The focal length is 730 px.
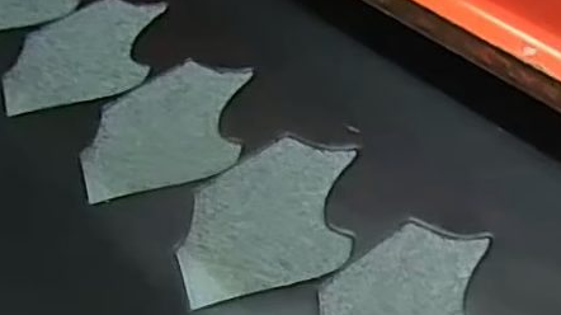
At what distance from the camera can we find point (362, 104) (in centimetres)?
51.0

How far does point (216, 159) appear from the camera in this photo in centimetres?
49.3

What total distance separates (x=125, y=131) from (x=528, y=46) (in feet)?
0.894

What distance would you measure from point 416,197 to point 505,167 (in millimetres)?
65

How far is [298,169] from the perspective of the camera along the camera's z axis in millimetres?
485

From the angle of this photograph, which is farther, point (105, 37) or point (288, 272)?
point (105, 37)

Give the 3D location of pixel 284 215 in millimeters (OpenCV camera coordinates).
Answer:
(3, 37, 464)

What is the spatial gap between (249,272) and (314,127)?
4.80 inches

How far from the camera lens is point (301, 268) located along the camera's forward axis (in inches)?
17.25

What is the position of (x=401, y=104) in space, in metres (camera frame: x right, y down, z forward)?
(0.083, -0.036, 0.503)

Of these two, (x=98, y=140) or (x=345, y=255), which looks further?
(x=98, y=140)

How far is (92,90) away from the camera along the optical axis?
0.530 m

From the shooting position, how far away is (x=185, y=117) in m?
0.519

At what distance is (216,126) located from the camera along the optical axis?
0.513 meters

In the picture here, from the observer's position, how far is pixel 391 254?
44.4 cm

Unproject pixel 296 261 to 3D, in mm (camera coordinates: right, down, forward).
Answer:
(10, 63, 442)

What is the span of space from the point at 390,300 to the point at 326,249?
0.050 metres

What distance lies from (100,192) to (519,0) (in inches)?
11.39

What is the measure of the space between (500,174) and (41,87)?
0.326m

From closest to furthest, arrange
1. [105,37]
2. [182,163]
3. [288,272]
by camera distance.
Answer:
[288,272]
[182,163]
[105,37]

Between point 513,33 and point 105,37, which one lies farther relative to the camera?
point 105,37

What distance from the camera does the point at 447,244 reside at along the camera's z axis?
44.8 centimetres

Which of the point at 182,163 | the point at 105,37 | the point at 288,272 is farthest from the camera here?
the point at 105,37
